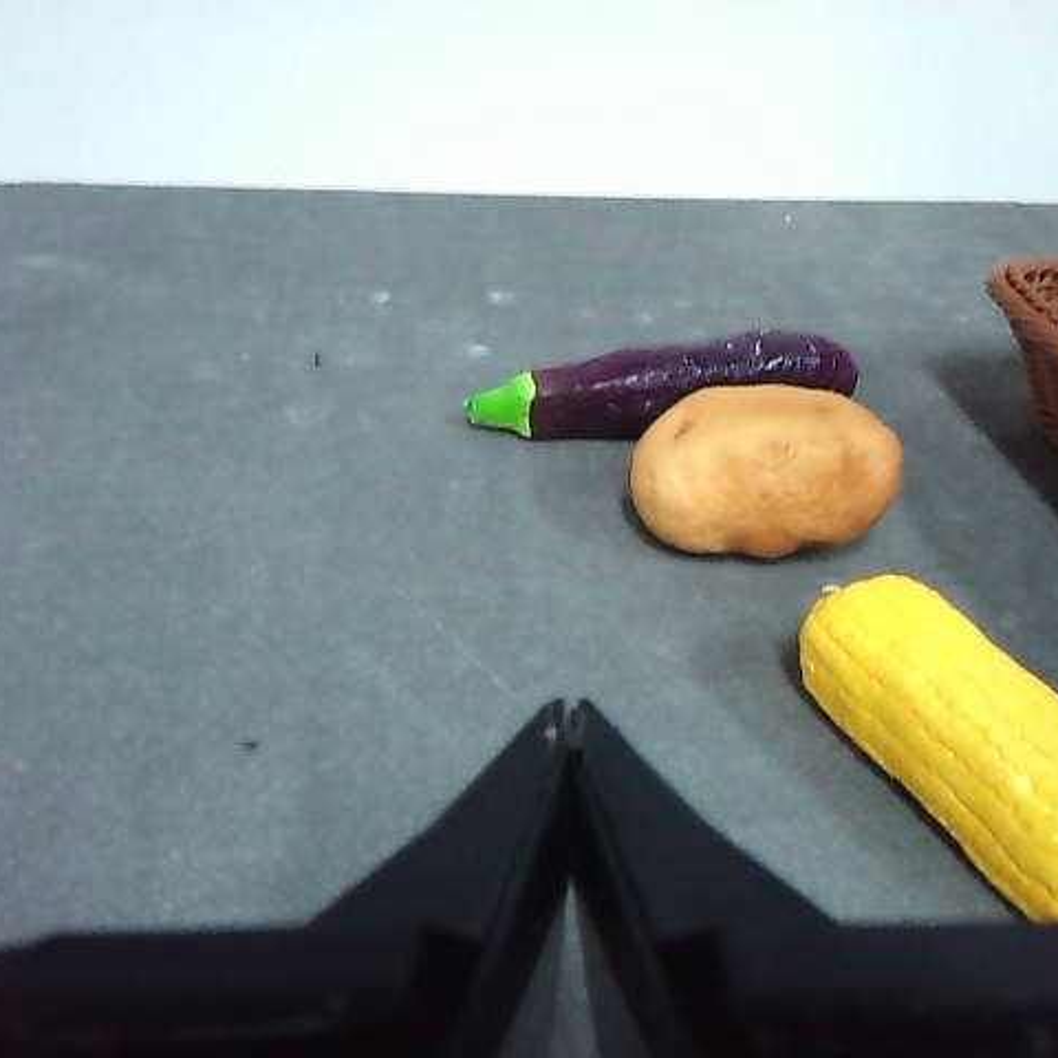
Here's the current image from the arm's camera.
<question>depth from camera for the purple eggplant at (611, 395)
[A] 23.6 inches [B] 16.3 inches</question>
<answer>B</answer>
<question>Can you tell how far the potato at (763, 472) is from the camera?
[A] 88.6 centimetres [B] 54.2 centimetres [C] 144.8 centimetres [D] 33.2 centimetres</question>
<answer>D</answer>
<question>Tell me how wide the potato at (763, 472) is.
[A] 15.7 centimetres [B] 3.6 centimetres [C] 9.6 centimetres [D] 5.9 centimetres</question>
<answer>D</answer>
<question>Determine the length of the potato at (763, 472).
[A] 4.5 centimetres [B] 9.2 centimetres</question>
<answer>B</answer>
